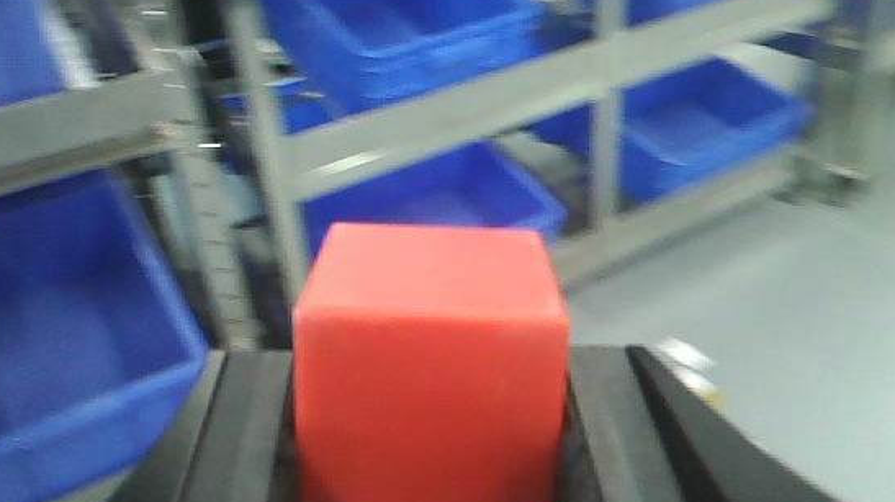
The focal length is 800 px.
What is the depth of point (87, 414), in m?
1.02
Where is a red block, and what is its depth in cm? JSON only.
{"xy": [429, 393], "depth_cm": 9.8}
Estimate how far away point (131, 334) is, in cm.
124.4
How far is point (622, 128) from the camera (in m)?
1.69
